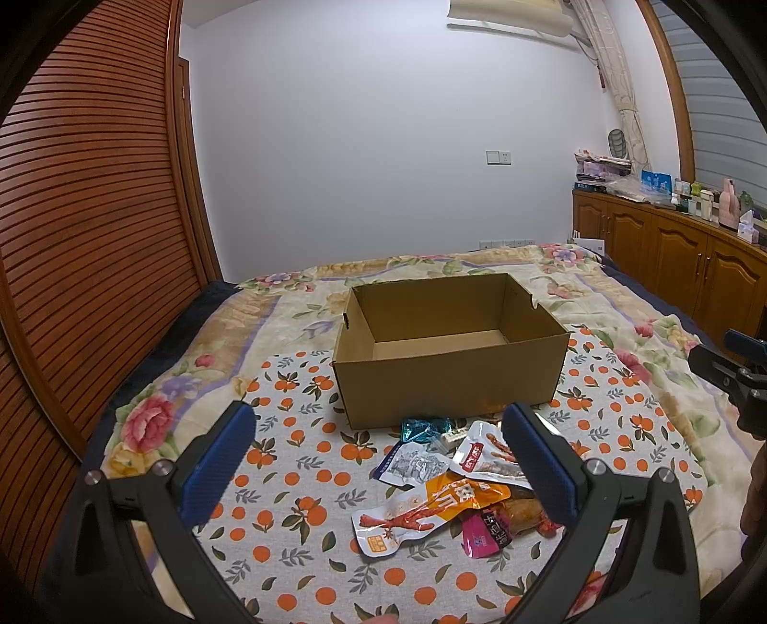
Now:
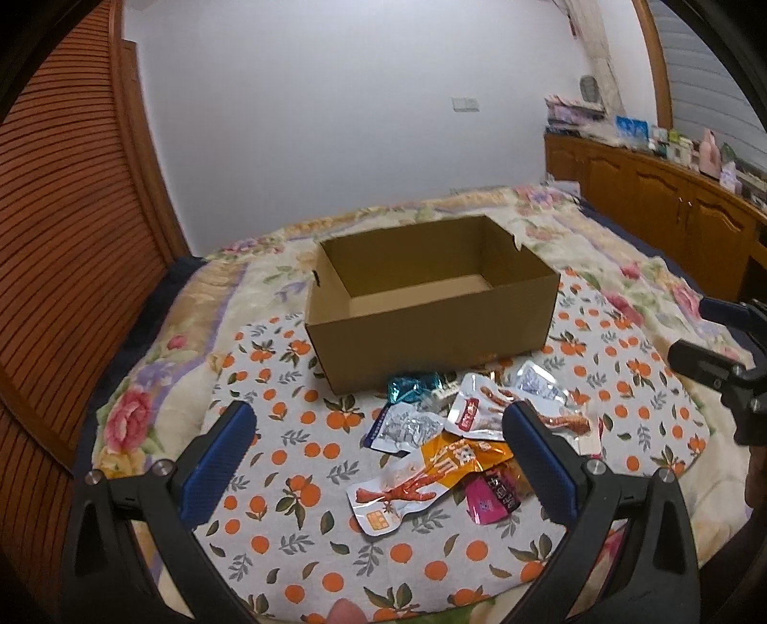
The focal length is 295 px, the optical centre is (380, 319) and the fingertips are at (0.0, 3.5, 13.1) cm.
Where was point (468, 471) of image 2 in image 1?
[466, 507]
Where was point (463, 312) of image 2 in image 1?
[477, 364]
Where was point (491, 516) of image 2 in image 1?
[483, 550]
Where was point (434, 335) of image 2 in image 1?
[448, 383]
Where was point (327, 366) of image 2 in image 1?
[348, 403]
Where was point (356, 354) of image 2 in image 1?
[376, 394]
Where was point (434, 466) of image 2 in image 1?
[436, 501]
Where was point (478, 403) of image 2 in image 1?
[482, 447]
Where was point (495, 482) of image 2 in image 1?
[490, 519]
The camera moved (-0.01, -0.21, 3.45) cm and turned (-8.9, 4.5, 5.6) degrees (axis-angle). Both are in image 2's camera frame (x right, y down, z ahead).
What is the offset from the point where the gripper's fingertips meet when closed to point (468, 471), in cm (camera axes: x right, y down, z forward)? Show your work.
Same point in image 1: (466, 507)
Lens distortion: too large to triangulate
Depth ≈ 24.8 cm
Right of the camera ≈ 8.5 cm
Down from the camera ≈ 14.6 cm
Offset = (right, down, depth) − fingertips = (8.5, 14.6, 24.8) − (0.0, 3.5, 13.1) = (8.5, 11.1, 11.7) cm
Between the fingers? no
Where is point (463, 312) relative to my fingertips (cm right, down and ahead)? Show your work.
Same point in image 1: (477, 364)
Lens distortion: too large to triangulate
Depth ≈ 32.0 cm
Right of the camera ≈ 9.2 cm
Down from the camera ≈ -0.7 cm
Offset = (right, down, depth) − fingertips = (9.2, -0.7, 32.0) − (0.0, 3.5, 13.1) = (9.2, -4.2, 18.9) cm
Between the fingers? no
